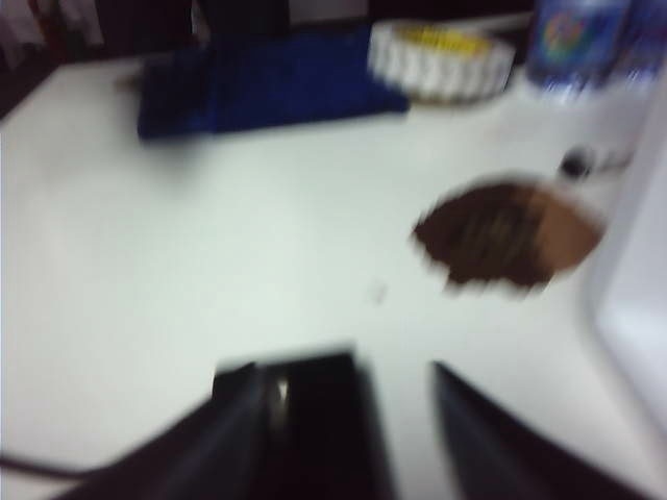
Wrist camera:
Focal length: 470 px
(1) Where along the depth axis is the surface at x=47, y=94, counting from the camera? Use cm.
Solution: 45.8 cm, roughly.
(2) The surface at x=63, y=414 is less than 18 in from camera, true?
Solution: yes
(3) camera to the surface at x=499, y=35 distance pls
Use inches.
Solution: The surface at x=499, y=35 sits about 19.8 in away.
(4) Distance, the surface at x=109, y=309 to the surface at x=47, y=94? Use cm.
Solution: Looks like 33.5 cm.
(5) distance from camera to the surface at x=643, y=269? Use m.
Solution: Somewhere near 0.157 m.
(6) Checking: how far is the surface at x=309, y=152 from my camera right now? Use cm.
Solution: It's 33.9 cm away.
